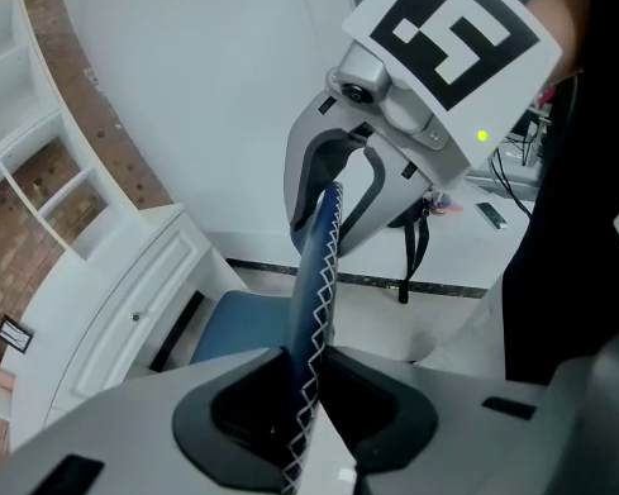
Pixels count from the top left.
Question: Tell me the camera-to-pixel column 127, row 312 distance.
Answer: From the lens, pixel column 127, row 312 is about 33.1cm away.

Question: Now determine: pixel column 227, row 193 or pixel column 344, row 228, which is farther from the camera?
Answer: Between pixel column 227, row 193 and pixel column 344, row 228, the object deeper in the scene is pixel column 227, row 193.

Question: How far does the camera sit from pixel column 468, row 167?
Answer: From the viewpoint of this photo, pixel column 468, row 167 is 8.4cm away.

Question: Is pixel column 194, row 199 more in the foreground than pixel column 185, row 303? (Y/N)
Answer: Y

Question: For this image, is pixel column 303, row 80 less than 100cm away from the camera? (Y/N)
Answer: Y

